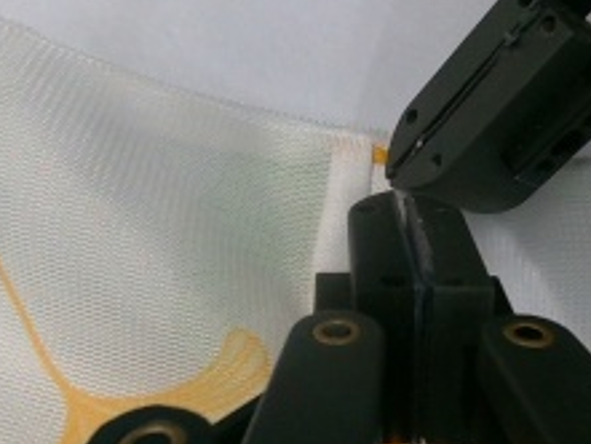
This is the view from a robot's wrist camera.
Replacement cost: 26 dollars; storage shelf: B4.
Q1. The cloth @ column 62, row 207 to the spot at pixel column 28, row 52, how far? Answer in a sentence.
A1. The straight-line distance between the cloth @ column 62, row 207 and the spot at pixel column 28, row 52 is 4.2 cm.

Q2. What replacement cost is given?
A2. 26 dollars

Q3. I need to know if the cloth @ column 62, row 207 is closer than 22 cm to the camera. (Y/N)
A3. Y.

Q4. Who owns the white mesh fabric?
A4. I can't tell from the photo who owns it.

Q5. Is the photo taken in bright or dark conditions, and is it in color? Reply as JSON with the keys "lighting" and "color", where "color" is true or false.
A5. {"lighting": "bright", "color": true}

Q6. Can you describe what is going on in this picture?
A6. Black gripper parts are close to the edge of a white mesh fabric with yellow-orange markings, with a plain pale surface behind it.

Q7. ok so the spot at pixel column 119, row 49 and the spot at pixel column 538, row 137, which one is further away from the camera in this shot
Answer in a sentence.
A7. Comparing the spot at pixel column 119, row 49 with the spot at pixel column 538, row 137, the object at greater depth is the spot at pixel column 119, row 49.

